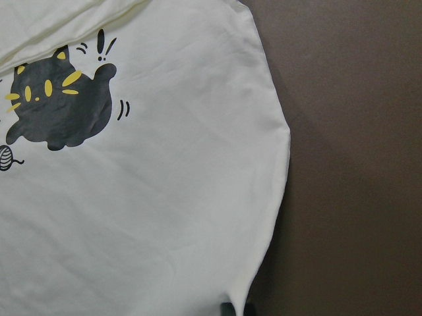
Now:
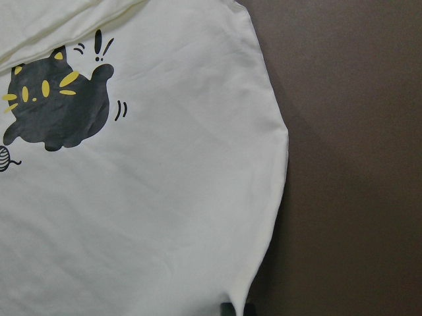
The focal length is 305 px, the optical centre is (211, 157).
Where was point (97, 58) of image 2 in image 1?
[99, 58]
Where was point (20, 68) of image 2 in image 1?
[23, 68]
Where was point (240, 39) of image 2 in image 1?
[242, 38]
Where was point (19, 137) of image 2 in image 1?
[22, 136]
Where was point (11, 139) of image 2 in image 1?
[14, 139]
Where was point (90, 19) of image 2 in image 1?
[92, 19]
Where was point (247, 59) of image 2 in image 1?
[250, 58]
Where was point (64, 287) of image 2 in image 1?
[67, 286]
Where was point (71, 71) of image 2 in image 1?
[74, 70]
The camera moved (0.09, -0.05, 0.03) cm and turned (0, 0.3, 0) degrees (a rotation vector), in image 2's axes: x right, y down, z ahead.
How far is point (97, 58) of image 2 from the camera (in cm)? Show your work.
Same point in image 1: (99, 58)
Lens distortion: small
Without the rotation = (99, 58) rotated by (0, -0.3, 0) degrees = (97, 58)
Disparity in x = 97 − 97 = 0 px, too small to triangulate
Depth by eye ≈ 33.2 cm
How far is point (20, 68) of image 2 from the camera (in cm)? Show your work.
Same point in image 1: (23, 68)
Lens distortion: small
Without the rotation = (23, 68) rotated by (0, -0.3, 0) degrees = (21, 68)
Disparity in x = 21 − 20 = 1 px, too small to triangulate
Depth by eye ≈ 35.9 cm
